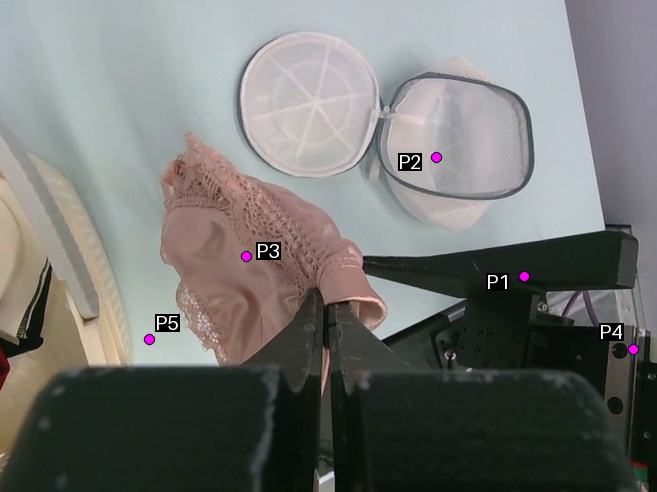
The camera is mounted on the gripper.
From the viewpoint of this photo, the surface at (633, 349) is 0.148 metres away.
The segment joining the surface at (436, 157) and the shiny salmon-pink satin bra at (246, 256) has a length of 0.397 metres.
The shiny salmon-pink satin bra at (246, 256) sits 0.170 metres from the camera.
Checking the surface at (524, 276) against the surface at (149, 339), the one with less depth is the surface at (524, 276).
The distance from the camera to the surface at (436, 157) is 0.508 metres.
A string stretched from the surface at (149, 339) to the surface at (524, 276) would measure 0.368 metres.
